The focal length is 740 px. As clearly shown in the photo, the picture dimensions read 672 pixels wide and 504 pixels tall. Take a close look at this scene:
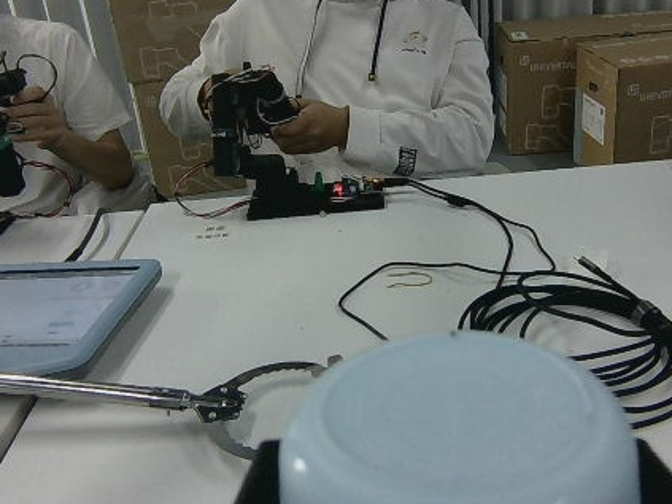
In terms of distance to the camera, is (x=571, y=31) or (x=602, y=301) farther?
(x=571, y=31)

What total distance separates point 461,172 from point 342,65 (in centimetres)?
29.0

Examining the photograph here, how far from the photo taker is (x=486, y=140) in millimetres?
1320

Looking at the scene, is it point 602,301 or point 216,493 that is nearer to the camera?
point 216,493

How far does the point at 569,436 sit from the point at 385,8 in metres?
1.318

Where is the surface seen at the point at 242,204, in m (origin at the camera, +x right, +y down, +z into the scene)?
(-0.137, -0.071, 1.099)

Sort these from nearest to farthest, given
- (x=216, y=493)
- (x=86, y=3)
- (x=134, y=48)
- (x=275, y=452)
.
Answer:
(x=275, y=452), (x=216, y=493), (x=134, y=48), (x=86, y=3)

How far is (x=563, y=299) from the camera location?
78.3cm

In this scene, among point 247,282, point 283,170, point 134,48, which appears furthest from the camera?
point 134,48

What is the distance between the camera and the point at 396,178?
1112mm

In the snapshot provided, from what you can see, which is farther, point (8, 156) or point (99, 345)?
point (8, 156)

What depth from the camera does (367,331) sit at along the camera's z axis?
0.794 meters

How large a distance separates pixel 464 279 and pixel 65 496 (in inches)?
18.26

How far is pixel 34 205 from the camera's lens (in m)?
1.389

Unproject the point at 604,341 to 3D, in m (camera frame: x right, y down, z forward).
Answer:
(0.266, 0.089, 0.722)

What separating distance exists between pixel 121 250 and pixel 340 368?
3.055 ft

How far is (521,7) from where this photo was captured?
119.63 inches

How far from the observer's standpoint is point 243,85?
1058 mm

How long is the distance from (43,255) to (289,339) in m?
0.419

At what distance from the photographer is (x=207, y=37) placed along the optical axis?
1436 mm

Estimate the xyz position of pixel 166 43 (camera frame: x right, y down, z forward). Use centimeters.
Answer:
(-61.3, -75.4, 269.2)

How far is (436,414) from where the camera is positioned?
0.398ft

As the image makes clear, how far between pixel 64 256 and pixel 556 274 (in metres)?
0.637
